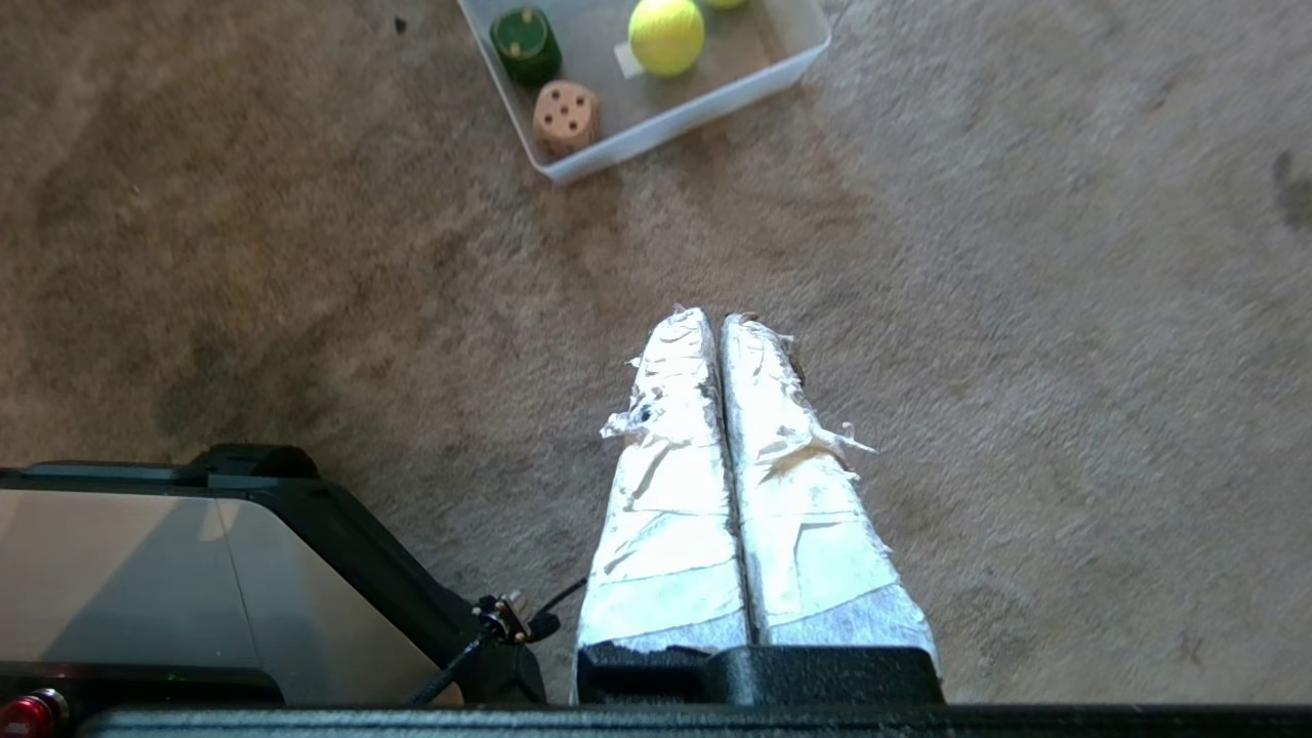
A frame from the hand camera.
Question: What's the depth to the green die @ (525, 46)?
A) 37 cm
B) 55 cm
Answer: B

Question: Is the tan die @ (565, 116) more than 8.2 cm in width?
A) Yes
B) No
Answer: B

